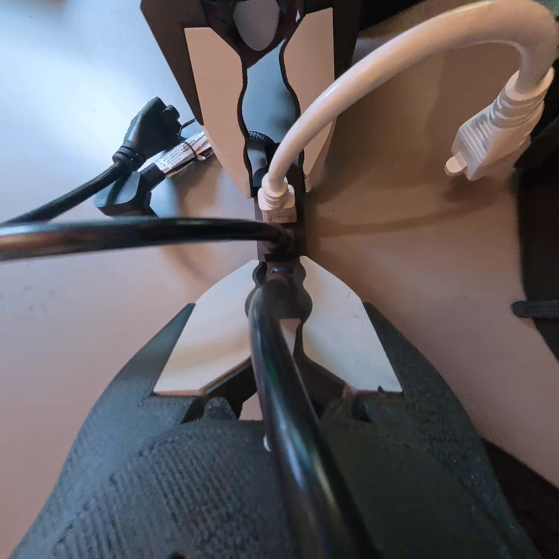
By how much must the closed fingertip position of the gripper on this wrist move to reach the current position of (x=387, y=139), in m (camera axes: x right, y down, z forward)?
(0.092, -0.110, 0.054)

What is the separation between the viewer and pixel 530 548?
4.0 centimetres

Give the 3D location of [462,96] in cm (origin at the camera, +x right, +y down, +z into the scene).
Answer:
(15.2, -15.2, 19.4)

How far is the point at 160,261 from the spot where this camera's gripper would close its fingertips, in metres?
0.127

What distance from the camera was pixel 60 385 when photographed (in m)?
0.215

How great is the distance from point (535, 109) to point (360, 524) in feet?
0.540

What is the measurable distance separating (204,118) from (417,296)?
7.80 inches

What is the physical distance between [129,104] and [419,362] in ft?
0.996

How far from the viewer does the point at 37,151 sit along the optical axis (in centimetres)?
22.7

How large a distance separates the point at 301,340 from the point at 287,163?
0.075 meters

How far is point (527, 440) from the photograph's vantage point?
17.9 centimetres

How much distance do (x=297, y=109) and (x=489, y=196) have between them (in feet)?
0.556

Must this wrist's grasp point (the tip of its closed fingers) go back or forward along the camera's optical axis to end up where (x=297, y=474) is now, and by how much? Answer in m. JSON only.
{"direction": "back", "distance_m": 0.100}

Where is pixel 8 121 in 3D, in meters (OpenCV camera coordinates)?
(-0.267, -0.156, 0.231)

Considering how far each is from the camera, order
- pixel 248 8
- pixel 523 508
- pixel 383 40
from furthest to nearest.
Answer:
pixel 383 40 > pixel 523 508 > pixel 248 8

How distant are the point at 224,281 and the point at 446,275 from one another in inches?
7.12

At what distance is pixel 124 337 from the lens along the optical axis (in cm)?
21.2

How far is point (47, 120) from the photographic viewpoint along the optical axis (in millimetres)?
227

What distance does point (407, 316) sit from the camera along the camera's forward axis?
0.191 metres

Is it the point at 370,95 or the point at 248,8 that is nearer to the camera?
the point at 248,8

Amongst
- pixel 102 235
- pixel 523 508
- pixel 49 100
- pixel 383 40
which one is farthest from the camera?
pixel 49 100

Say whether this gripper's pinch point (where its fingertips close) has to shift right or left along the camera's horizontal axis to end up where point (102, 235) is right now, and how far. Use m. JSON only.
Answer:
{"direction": "left", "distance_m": 0.042}

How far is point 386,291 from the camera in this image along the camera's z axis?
0.194m

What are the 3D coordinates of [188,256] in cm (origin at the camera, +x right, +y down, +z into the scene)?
(-8.2, -2.0, 21.0)

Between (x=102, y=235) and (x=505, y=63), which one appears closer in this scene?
(x=102, y=235)

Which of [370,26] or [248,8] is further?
[370,26]

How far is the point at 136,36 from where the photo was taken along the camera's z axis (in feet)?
0.732
